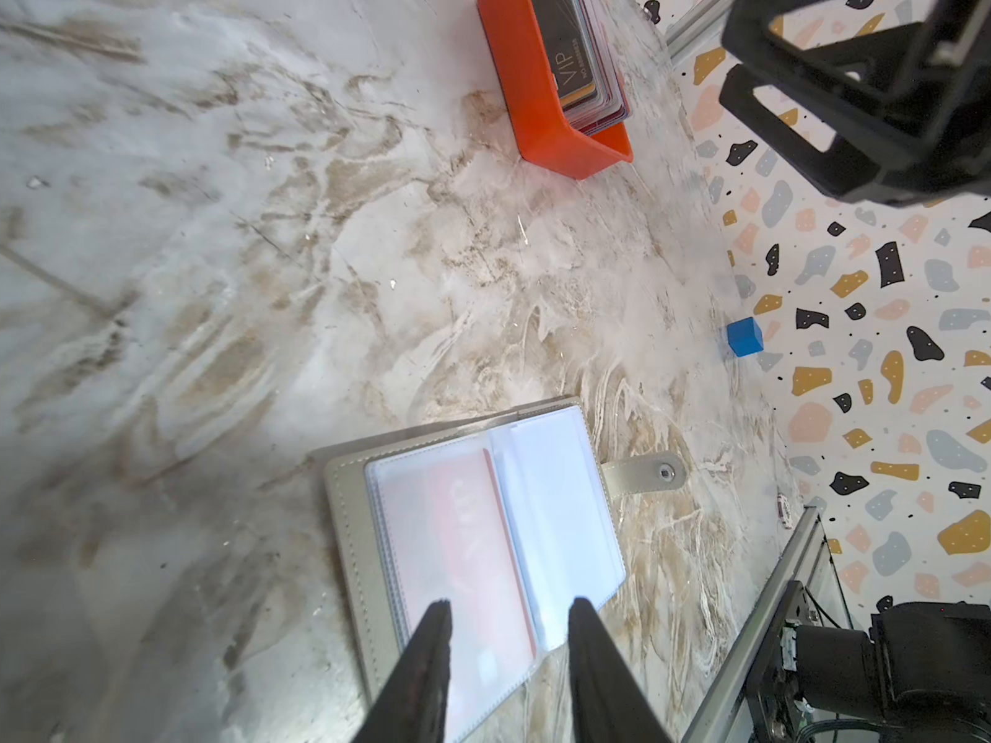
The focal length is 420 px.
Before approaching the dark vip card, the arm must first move 5cm right and 13cm up.
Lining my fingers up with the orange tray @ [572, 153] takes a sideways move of 5cm right.
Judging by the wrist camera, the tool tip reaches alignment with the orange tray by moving up.
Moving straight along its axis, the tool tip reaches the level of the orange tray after 25cm.
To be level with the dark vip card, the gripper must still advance 26cm.
